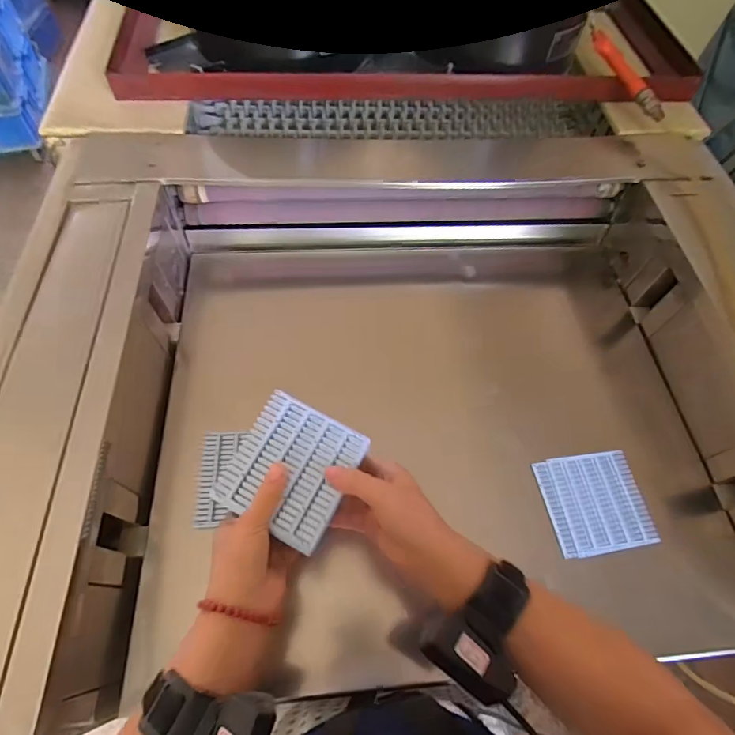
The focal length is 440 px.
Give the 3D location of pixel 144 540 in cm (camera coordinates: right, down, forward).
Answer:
(-24.7, 19.1, 48.6)

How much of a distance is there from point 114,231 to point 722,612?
2.883ft

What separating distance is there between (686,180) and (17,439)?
35.80 inches

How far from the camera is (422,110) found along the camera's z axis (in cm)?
82.5

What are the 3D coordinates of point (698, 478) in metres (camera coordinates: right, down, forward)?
(0.427, 0.143, 0.568)

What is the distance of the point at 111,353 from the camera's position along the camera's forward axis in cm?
46.5

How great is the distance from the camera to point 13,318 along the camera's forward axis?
18.84 inches

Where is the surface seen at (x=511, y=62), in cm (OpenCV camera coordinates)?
(25.0, -53.0, 76.3)

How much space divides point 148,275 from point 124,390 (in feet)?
0.50

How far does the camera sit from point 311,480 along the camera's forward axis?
0.40m

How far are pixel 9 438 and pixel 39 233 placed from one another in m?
0.27

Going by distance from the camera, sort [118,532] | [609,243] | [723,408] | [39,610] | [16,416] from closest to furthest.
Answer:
1. [39,610]
2. [16,416]
3. [118,532]
4. [723,408]
5. [609,243]

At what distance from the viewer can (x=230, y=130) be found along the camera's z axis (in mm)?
754

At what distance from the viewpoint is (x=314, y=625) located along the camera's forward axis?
0.84m

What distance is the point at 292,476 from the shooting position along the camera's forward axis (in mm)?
400

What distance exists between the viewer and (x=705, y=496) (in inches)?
21.92

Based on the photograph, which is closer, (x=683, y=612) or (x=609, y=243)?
(x=683, y=612)

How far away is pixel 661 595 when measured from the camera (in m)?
0.59

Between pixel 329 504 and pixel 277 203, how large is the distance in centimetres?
49.3

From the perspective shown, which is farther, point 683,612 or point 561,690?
point 683,612

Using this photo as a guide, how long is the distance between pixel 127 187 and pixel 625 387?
78.6cm

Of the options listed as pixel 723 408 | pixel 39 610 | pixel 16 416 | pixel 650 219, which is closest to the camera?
pixel 39 610

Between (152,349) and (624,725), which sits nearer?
(624,725)
